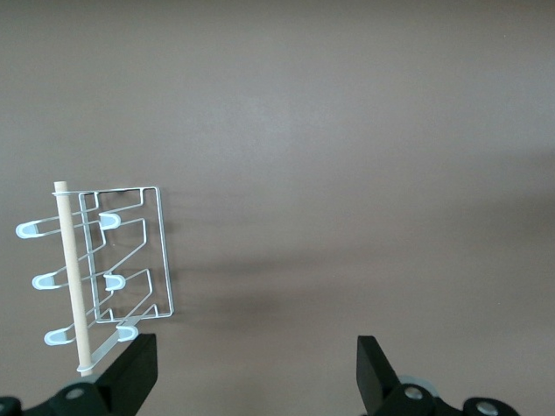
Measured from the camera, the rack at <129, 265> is 586 mm away.
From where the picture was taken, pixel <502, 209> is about 595 mm away.
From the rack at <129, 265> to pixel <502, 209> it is 663 mm.
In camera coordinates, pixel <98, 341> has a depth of 592 mm.
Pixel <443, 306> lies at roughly 608 mm from the camera.
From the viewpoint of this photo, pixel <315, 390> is 617 mm away.
